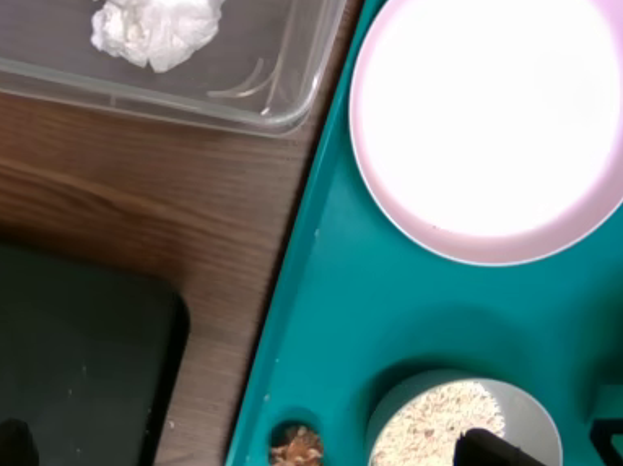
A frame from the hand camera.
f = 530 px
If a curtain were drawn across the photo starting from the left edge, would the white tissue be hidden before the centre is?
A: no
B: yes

B

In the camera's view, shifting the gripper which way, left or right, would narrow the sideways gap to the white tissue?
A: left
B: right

A

